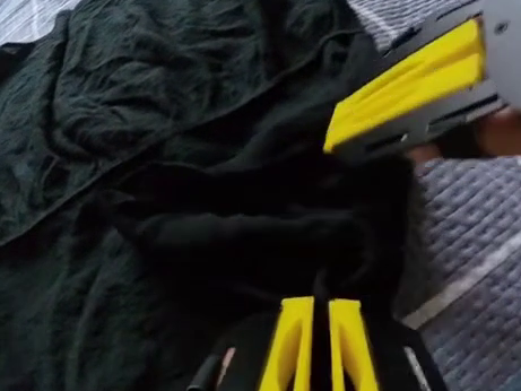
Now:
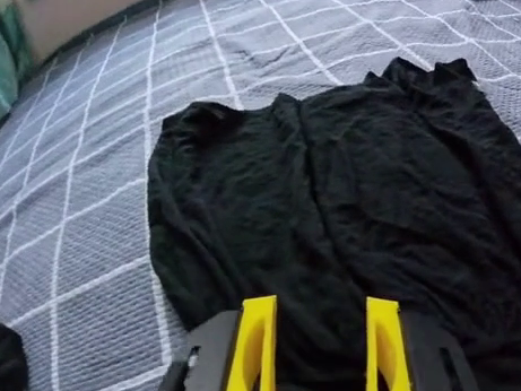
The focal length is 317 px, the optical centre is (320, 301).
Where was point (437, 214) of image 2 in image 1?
[150, 35]
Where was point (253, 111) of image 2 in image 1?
[43, 37]
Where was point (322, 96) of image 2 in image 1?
out of view
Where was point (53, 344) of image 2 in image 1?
out of view
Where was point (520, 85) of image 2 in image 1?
out of view
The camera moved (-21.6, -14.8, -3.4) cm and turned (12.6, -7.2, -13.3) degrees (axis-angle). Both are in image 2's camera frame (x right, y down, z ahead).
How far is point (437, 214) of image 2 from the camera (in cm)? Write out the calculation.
In image 1: (150, 35)
Lens distortion: too large to triangulate
Depth by eye ~ 34.1 cm
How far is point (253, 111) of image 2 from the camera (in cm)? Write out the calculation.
In image 1: (43, 37)
Lens distortion: too large to triangulate
Depth by eye ~ 48.9 cm
